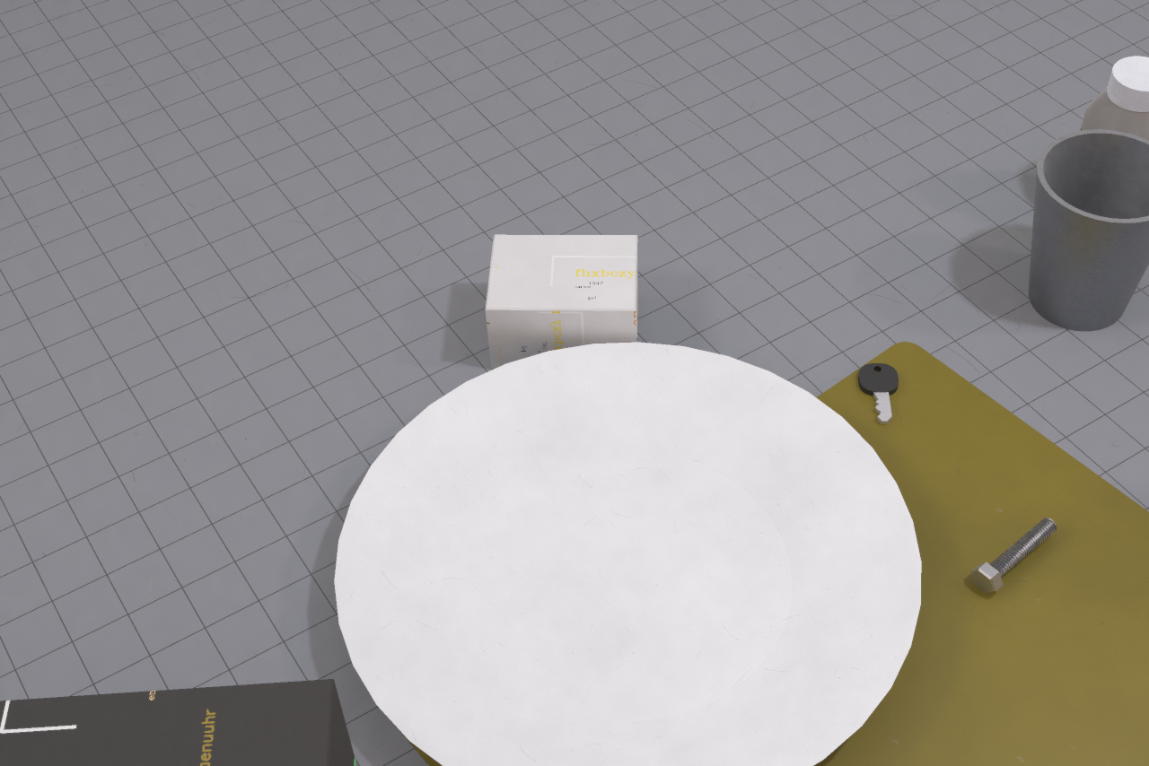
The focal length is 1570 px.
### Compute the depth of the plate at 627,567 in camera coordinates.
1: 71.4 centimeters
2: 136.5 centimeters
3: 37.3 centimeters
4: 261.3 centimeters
1

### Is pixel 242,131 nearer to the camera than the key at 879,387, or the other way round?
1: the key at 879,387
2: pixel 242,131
1

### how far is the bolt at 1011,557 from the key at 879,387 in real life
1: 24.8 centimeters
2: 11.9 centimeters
2

